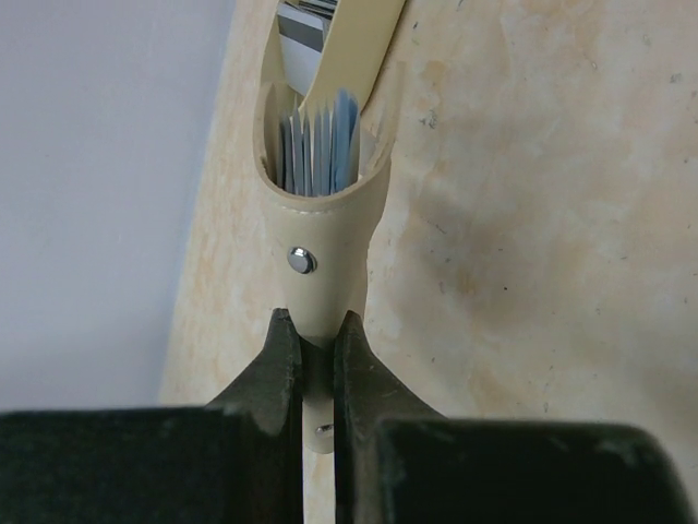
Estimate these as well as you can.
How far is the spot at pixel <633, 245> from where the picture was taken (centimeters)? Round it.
16
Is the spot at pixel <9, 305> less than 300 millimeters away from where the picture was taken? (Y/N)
N
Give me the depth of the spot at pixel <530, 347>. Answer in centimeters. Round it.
19
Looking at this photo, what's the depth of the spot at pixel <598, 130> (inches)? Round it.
7
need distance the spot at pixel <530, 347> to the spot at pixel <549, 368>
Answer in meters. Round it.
0.01
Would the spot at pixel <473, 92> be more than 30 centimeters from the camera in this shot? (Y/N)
N
